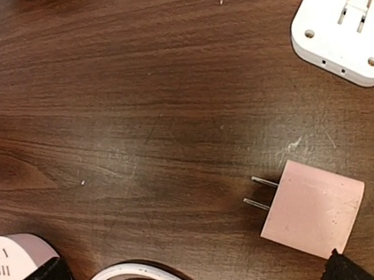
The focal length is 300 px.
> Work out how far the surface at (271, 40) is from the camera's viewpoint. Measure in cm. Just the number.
17.8
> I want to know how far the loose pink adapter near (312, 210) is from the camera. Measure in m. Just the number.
0.131
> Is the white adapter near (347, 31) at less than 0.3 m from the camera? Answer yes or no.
yes
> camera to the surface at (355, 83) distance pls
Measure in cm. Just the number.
15.7
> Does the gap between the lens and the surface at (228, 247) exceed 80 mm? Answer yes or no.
yes
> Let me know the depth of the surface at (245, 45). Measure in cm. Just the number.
18.4
